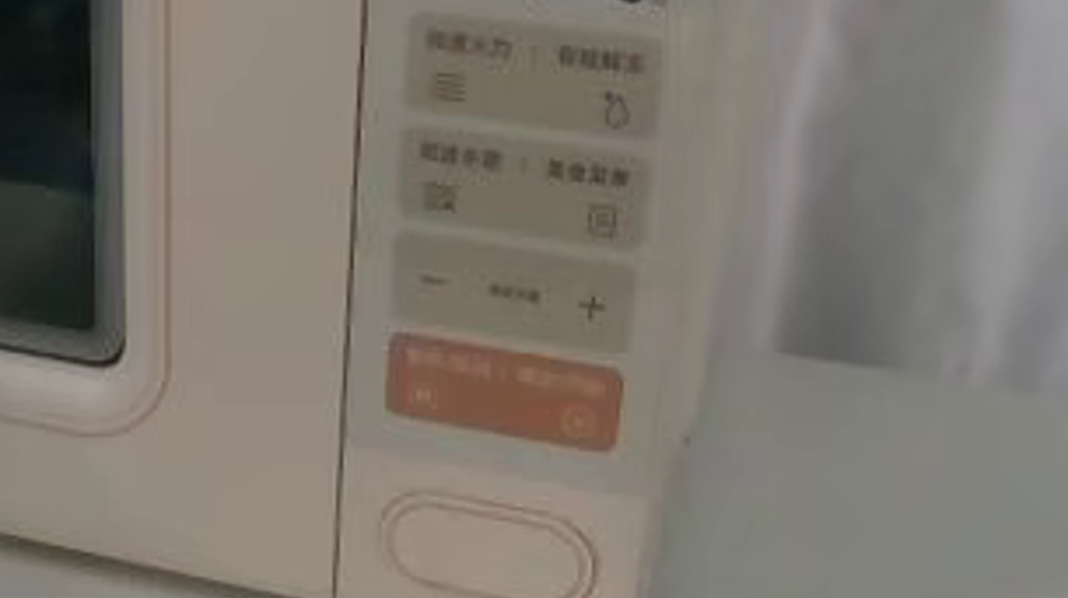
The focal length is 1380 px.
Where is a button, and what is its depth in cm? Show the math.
Location: (488, 550)
Edge pixels: (384, 530), (594, 571)
Span in the image = √((594 - 384)² + (571 - 530)²) = 214 px
Physical span ≈ 5.6 cm
Distance = focal length × physical span / span in the image = 1380 × 5.6 / 214 = 36.1 cm
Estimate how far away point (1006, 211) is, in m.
0.633
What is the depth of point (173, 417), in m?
0.373
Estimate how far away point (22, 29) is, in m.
0.348
